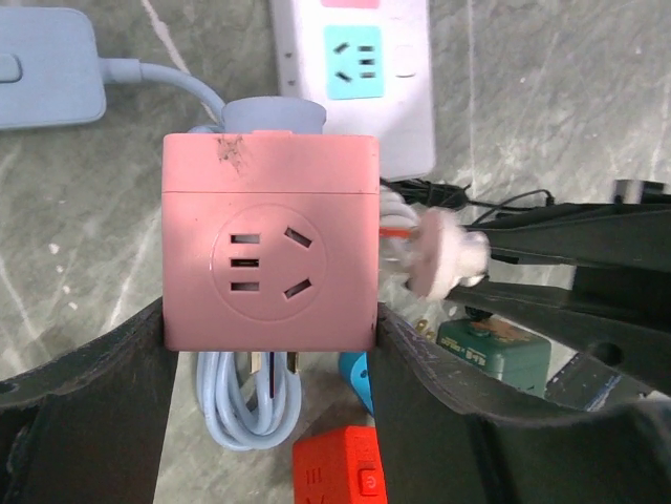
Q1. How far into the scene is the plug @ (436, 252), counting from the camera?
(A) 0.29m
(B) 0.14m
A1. (B) 0.14m

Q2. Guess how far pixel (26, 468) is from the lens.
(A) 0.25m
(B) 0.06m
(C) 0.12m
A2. (B) 0.06m

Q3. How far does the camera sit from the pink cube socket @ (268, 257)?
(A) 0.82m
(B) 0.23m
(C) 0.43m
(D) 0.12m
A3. (D) 0.12m

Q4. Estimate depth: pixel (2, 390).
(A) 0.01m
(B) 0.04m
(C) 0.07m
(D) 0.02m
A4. (C) 0.07m

